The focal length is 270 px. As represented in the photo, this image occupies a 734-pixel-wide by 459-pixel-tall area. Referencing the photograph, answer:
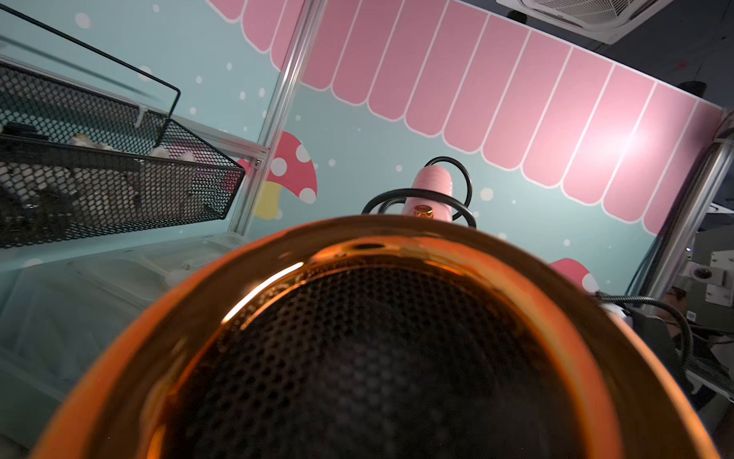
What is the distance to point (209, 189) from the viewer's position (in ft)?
1.174

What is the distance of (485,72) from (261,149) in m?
0.586

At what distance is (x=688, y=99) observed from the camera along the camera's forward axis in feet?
1.913

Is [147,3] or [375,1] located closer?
[147,3]

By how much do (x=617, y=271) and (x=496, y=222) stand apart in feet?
1.023

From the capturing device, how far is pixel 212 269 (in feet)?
0.252

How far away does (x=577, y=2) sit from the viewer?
5.624 feet

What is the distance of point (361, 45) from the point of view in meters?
0.672

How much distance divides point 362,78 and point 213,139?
38.0cm

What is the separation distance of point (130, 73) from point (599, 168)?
0.928 m

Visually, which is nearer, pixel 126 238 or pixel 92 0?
pixel 92 0

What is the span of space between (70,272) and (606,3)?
272.7cm

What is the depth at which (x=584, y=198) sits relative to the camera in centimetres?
63.3

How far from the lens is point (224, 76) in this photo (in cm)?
53.3

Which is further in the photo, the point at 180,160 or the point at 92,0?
the point at 92,0

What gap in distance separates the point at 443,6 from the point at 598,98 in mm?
425

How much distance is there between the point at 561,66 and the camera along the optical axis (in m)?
0.607

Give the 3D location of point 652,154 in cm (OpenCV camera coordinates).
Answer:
(67.5, -16.6, 60.4)

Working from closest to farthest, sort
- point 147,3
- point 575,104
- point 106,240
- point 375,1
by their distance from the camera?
point 147,3, point 106,240, point 575,104, point 375,1

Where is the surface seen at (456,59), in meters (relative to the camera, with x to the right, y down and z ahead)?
(0.221, -0.391, 0.640)

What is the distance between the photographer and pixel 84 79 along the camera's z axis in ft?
1.120

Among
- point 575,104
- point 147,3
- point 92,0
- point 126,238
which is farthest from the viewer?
point 575,104

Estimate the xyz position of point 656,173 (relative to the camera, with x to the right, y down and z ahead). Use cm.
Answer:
(68.8, -12.4, 60.8)
